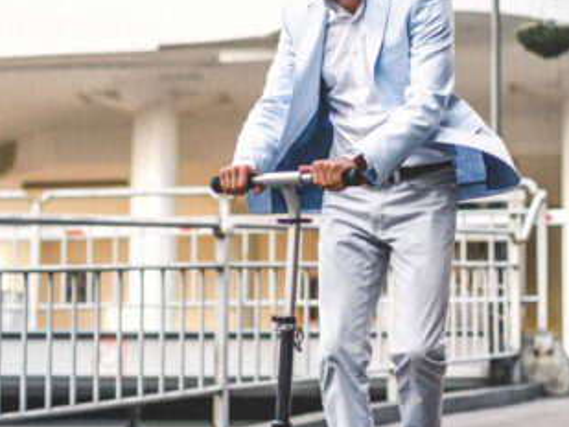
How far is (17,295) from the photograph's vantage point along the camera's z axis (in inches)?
406

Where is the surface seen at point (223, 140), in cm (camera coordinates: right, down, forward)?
(-99, -118, 2583)

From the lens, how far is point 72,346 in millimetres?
9110

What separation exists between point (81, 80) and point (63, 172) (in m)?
4.30

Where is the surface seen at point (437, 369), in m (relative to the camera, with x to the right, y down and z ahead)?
(0.48, 0.49, 4.95)

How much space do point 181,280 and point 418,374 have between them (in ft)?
17.7

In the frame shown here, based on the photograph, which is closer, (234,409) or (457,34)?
(234,409)

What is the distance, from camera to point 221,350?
9.92 metres

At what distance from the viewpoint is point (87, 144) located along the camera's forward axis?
86.6ft

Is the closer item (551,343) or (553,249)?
(551,343)

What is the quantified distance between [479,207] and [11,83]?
1020 cm

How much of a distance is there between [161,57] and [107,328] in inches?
416

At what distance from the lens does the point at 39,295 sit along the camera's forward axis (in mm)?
10186

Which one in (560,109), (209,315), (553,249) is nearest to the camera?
(209,315)

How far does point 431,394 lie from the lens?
16.2 feet

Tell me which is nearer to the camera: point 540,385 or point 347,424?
point 347,424

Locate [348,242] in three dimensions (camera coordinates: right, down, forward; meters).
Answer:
(0.20, 0.09, 4.97)

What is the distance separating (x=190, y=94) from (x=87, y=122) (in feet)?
11.0

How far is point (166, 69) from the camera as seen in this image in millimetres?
21915

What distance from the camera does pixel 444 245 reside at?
4.95 metres

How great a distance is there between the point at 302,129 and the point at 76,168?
21.9 m

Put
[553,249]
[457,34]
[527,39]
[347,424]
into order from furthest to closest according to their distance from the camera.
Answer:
[553,249] → [457,34] → [527,39] → [347,424]

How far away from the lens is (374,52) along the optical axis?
16.2 ft
